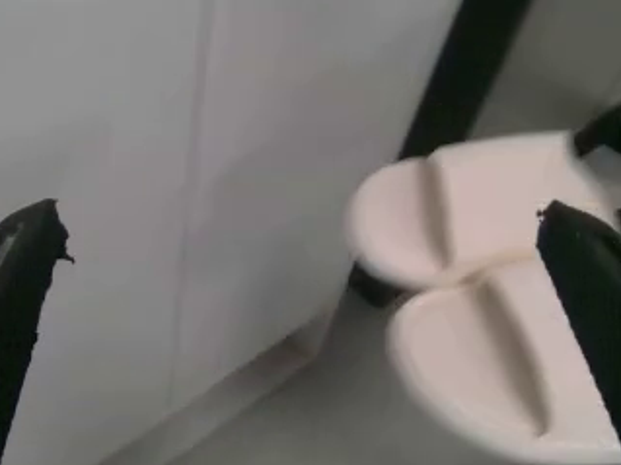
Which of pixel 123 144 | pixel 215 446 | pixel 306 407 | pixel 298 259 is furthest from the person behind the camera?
pixel 306 407

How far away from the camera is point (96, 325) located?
33.0 cm

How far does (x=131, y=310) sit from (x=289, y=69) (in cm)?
16.2

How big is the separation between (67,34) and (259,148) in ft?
0.50

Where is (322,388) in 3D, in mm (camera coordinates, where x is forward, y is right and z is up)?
(858, 13, -212)

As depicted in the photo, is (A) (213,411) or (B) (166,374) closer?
(B) (166,374)

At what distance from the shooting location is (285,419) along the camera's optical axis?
81.5 cm

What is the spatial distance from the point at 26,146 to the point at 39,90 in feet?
0.08

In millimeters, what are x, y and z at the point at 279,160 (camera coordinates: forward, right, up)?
(393, -21, 45)

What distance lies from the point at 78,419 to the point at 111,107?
19.8 centimetres

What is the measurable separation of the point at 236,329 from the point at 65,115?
0.25 metres

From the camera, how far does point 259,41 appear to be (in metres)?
0.32

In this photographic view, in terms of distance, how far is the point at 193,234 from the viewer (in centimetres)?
36.1

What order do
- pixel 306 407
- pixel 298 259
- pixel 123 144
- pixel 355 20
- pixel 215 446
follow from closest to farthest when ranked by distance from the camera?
pixel 123 144 → pixel 355 20 → pixel 298 259 → pixel 215 446 → pixel 306 407

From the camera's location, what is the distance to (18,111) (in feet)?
0.76

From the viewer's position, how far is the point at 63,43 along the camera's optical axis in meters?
0.23

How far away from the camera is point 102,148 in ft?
0.90

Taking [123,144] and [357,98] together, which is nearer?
[123,144]

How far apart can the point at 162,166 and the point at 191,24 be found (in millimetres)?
71

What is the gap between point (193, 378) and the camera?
45.2 cm

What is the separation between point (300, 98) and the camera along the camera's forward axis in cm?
37.9

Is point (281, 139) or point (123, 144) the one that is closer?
point (123, 144)

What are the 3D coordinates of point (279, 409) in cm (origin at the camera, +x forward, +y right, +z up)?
(83.4, -4.4, -23.6)
